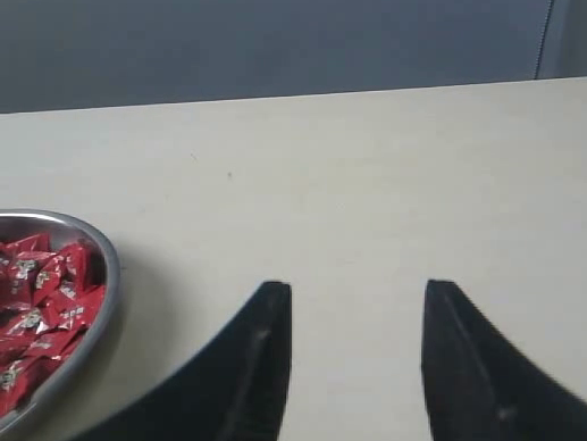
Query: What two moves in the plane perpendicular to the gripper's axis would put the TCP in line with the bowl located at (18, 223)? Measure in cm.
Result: left: 25.2 cm / down: 11.1 cm
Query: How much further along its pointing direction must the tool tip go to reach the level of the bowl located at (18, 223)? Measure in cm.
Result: about 28.2 cm
